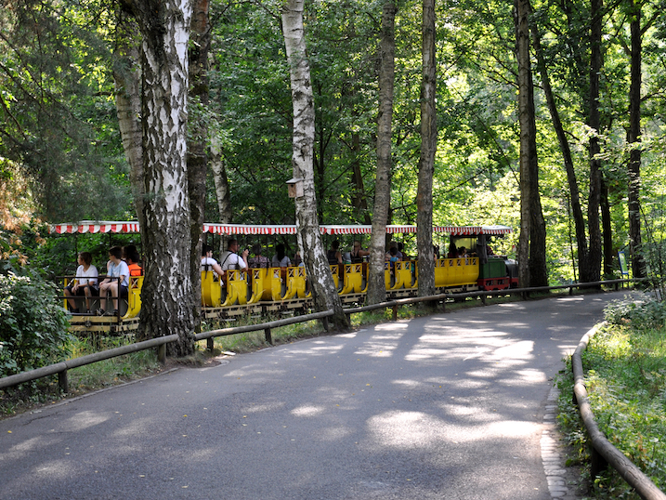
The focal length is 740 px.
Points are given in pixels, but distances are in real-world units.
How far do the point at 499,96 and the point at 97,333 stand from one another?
76.3 ft

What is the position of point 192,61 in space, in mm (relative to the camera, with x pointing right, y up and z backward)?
(-2947, 3953, -15513)

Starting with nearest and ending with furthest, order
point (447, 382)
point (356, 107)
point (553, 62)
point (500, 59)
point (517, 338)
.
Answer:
point (447, 382) → point (517, 338) → point (553, 62) → point (356, 107) → point (500, 59)

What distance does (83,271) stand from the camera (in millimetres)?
15955

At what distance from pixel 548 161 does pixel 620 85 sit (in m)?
12.5

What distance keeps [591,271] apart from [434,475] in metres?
28.8

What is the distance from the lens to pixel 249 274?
64.3 ft

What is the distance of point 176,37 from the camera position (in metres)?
12.2

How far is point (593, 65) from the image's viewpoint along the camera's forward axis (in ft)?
96.2

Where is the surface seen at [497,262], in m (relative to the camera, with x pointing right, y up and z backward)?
(7.02, -0.54, -31.32)

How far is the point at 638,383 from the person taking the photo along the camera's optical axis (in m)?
8.86

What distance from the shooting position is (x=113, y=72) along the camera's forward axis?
1453 centimetres

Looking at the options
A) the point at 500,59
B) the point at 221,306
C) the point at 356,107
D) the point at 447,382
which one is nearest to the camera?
the point at 447,382

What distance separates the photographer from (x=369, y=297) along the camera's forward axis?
2083cm

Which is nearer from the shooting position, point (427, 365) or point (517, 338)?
point (427, 365)

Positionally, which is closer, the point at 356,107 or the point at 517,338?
the point at 517,338

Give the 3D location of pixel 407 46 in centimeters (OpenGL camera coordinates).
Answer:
(277, 761, -2743)

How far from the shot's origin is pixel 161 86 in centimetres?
1211

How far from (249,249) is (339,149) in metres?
9.17

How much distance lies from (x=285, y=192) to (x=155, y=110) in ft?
57.3

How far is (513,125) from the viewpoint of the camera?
34.9 m

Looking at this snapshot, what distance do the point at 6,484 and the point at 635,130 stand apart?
86.5 feet

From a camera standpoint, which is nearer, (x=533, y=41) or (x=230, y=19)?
(x=230, y=19)
